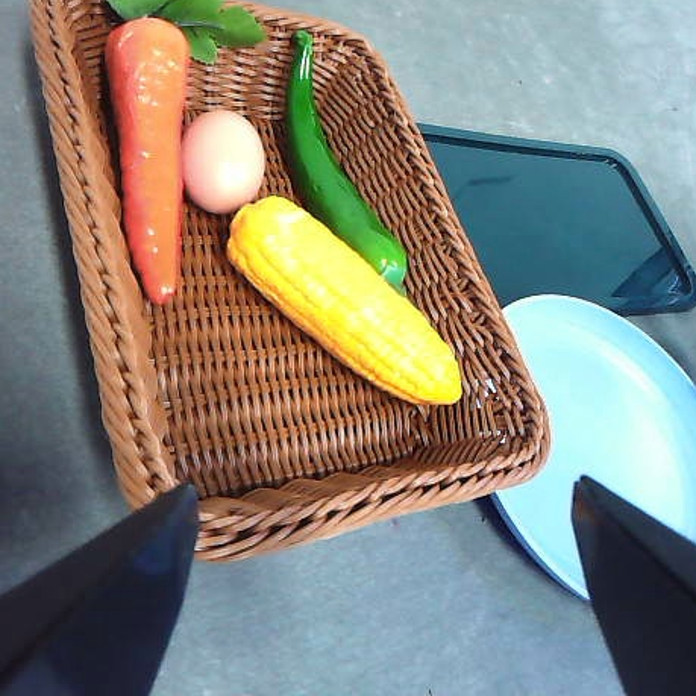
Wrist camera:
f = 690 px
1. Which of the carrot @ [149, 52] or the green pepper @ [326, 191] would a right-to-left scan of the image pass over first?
the green pepper
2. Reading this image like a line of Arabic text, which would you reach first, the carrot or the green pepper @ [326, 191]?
the green pepper
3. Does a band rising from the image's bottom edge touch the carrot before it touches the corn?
no
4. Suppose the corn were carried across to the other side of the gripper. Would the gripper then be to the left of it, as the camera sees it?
yes
